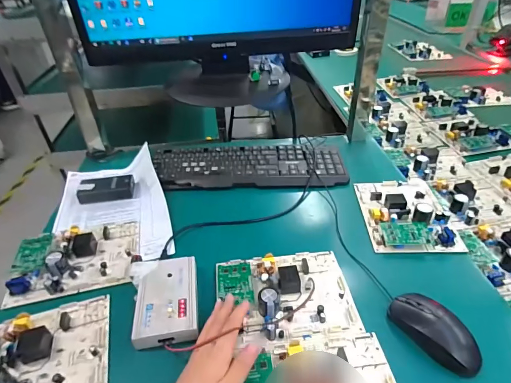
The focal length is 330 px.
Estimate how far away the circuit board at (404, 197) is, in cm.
60.2
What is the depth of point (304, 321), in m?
0.449
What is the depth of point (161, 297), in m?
0.451
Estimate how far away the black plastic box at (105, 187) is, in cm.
67.5
